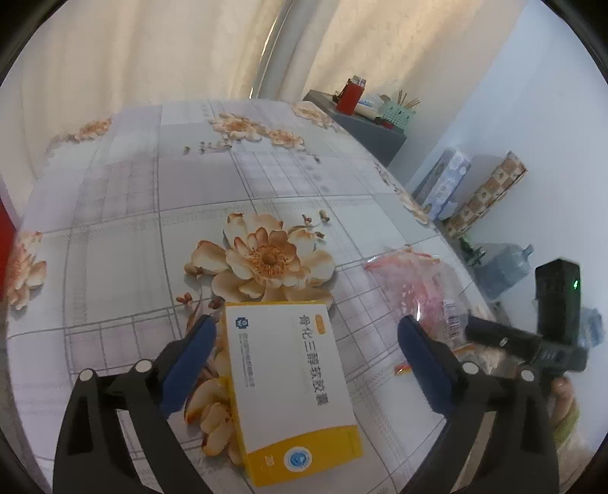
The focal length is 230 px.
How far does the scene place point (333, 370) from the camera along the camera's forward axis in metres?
0.137

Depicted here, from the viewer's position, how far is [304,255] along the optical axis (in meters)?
0.228

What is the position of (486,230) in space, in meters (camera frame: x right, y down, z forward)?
(1.348, -0.187, 1.339)

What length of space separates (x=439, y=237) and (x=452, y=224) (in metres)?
1.429

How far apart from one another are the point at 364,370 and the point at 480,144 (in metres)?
1.848

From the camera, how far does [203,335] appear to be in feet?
0.298

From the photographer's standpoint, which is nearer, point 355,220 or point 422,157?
point 355,220

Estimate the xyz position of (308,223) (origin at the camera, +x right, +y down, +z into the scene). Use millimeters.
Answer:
(4, -36, 259)

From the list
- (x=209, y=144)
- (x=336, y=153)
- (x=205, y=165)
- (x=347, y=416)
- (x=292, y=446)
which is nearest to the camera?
(x=292, y=446)

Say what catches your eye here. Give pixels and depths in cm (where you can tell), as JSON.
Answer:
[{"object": "water jug", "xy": [505, 266]}, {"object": "bag", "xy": [410, 281], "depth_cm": 26.6}, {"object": "flowered tablecloth", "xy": [125, 236], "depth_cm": 16.4}, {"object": "red container", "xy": [351, 97], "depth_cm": 84.5}, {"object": "grey cabinet", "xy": [372, 125], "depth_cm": 97.3}]

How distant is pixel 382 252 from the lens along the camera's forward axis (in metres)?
0.278

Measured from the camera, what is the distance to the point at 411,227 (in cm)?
33.8

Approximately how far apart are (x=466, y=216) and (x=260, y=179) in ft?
5.382

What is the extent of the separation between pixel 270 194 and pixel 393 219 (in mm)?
188

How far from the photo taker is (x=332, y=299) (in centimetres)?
21.0

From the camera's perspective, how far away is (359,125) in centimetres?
94.6

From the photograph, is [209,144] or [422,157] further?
[422,157]

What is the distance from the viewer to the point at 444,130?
103.1 cm
